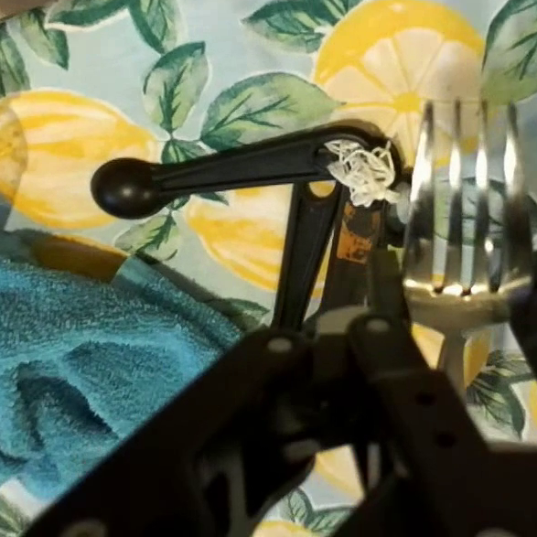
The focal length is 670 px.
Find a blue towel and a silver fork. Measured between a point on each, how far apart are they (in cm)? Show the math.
Blue towel: pixel (60, 357), depth ≈ 30.1 cm
Silver fork: pixel (458, 306), depth ≈ 16.9 cm
Difference in the image plane ≈ 16.0 cm
Depth difference = 30.1 − 16.9 = 13.2 cm
Straight-line distance = √(difference in the image plane² + depth difference²) = √(16.0² + 13.2²) = 20.7 cm
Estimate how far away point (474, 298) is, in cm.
16.8
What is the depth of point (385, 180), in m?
0.276
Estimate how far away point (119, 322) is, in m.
0.294
